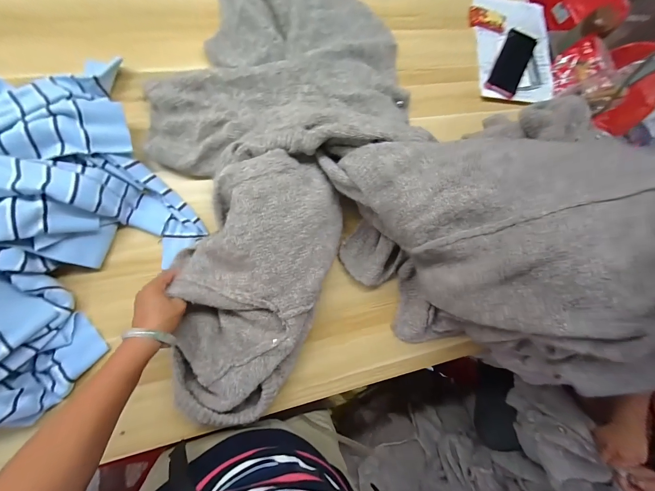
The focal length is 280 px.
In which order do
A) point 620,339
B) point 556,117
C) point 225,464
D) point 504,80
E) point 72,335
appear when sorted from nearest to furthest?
point 225,464
point 620,339
point 72,335
point 556,117
point 504,80

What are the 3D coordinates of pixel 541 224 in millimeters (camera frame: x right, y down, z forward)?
(304, -30, 399)

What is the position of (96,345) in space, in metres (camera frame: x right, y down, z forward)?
(-0.404, 0.176, 0.491)

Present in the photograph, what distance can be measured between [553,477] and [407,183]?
828 mm

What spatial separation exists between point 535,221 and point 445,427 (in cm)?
85.7

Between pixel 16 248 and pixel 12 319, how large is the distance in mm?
106

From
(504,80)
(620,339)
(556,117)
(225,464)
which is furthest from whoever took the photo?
(504,80)

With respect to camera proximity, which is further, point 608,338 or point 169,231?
point 169,231

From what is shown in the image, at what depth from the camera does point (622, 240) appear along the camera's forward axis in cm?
36.5

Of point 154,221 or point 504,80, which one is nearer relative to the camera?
point 154,221

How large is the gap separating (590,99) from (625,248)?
0.406 metres

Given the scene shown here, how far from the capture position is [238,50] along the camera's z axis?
56.4 cm

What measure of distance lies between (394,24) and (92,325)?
1.031 metres

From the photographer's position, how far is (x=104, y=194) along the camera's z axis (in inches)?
18.08

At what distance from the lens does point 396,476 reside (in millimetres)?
840

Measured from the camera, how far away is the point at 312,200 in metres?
0.485

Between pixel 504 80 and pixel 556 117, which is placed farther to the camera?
pixel 504 80

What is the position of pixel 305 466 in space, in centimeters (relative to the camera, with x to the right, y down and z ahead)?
(-2.7, 27.8, 35.3)

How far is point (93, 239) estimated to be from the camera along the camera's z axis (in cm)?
48.2

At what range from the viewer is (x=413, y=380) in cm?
104.0

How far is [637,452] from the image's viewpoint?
572 mm

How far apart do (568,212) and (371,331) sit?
1.278 feet

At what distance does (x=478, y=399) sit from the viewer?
3.094 ft
